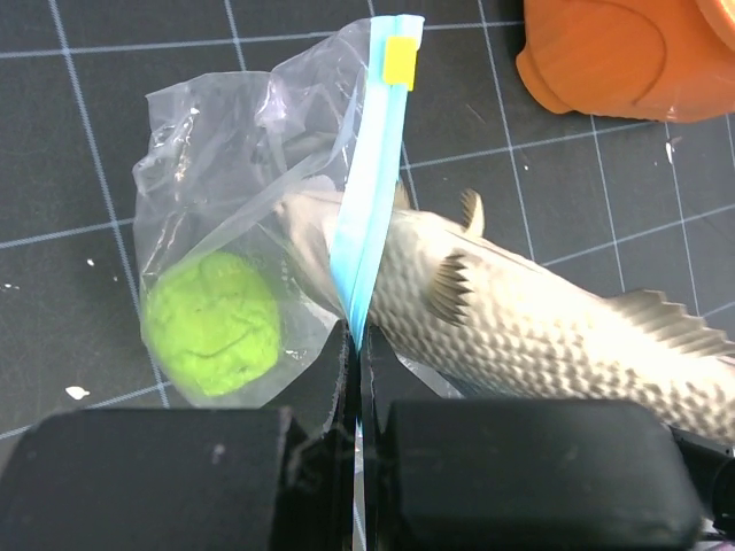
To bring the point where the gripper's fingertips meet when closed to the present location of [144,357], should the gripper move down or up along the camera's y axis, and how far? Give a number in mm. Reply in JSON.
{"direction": "down", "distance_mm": 33}

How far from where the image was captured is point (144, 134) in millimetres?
288

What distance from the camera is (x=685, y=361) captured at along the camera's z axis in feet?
0.34

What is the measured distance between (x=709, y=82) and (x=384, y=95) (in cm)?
28.5

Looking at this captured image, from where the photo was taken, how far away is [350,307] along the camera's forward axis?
0.416ft

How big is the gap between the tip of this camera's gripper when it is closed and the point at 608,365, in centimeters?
7.4

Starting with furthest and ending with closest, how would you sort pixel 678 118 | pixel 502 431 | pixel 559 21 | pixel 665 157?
pixel 665 157
pixel 678 118
pixel 559 21
pixel 502 431

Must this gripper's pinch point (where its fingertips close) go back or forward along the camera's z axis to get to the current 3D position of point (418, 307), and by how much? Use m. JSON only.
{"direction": "back", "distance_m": 0.025}

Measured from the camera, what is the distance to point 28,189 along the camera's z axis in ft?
0.87

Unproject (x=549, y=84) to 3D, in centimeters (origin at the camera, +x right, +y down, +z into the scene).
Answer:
(14.9, -16.0, 36.8)

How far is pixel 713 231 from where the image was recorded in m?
0.50

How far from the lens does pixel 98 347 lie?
27.8 cm

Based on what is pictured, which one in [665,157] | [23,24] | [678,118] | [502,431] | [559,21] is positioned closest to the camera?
[502,431]

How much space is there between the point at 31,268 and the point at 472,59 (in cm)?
35.9

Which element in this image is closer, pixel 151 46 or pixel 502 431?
pixel 502 431

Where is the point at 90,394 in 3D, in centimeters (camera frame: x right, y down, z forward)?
(-17.2, 7.2, 27.6)

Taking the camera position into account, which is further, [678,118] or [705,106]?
[678,118]

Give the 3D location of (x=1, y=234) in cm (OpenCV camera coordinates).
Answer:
(-21.4, -2.5, 26.0)

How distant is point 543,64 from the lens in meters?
0.36

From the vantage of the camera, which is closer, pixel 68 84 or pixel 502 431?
pixel 502 431

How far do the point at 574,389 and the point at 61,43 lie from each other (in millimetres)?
334

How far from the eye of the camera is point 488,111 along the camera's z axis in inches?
15.17

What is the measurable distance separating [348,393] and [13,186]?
0.28 m

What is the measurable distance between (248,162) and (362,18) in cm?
14.7

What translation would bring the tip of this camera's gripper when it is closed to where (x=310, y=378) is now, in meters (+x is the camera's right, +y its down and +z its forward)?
(-0.009, 0.003, -0.054)

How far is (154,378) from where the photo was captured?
0.29 m

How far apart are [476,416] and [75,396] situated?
31.0 cm
